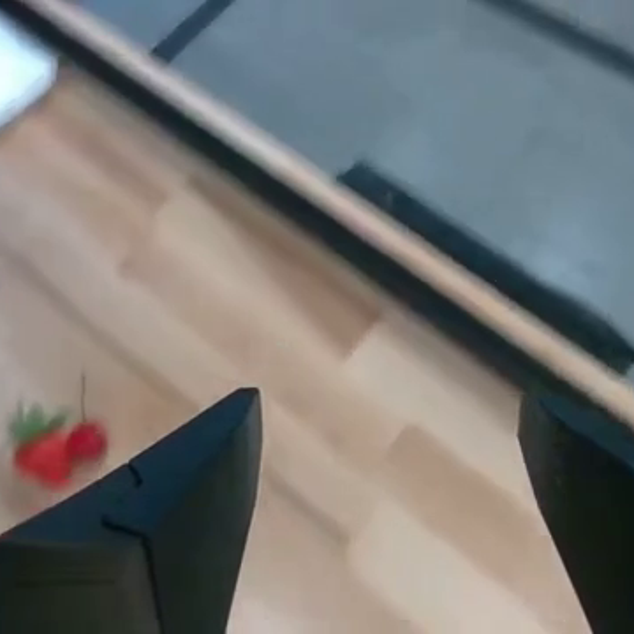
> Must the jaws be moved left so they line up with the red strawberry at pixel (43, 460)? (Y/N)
Y
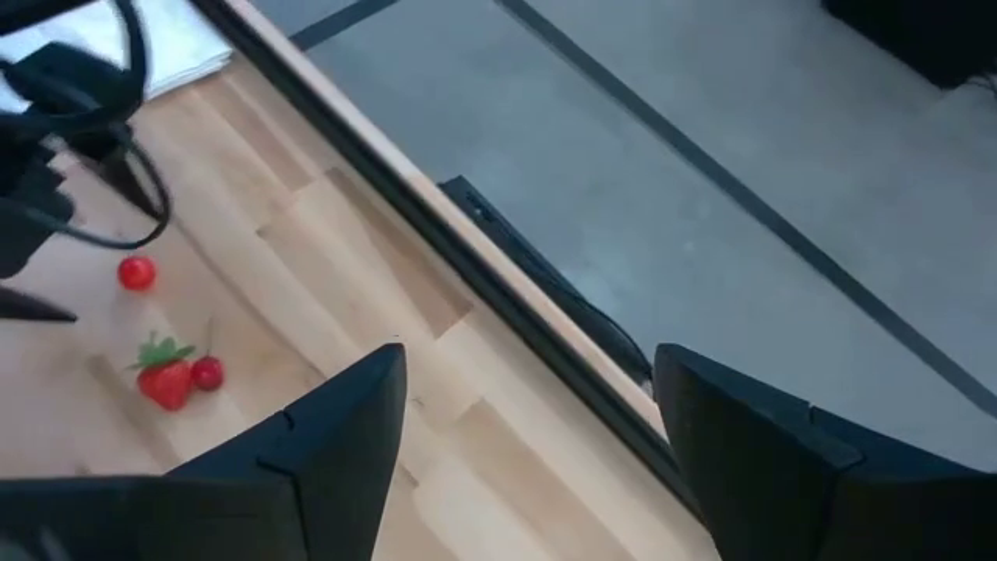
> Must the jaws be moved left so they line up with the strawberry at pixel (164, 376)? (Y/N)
Y
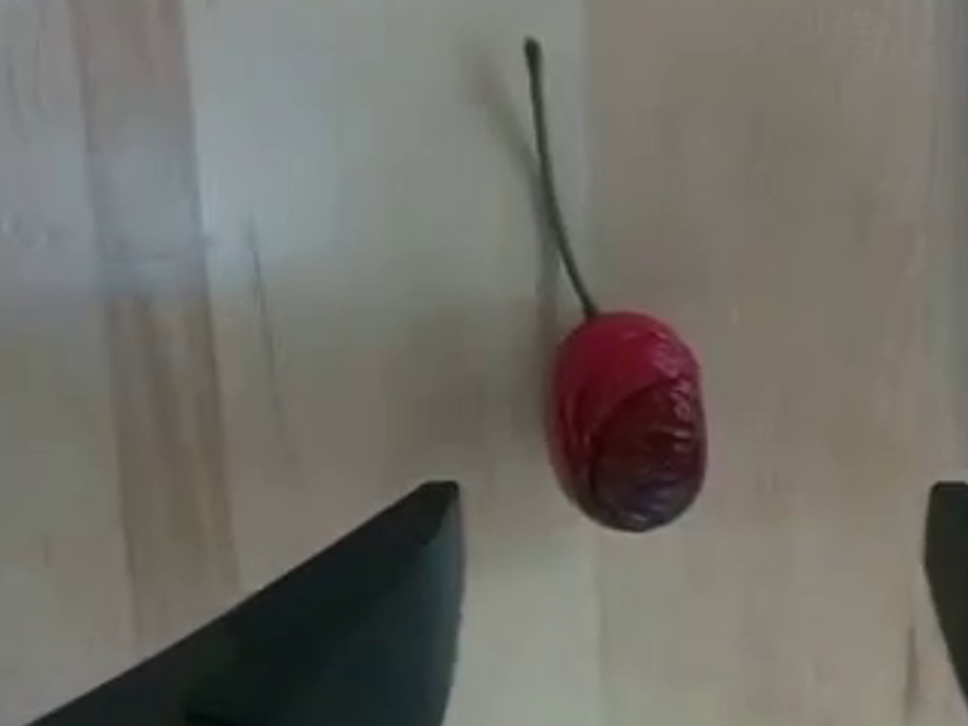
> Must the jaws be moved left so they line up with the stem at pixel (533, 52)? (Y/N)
Y
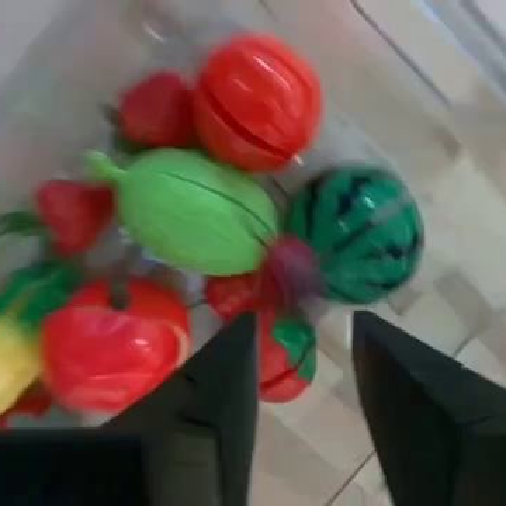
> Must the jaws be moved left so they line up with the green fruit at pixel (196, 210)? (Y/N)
Y
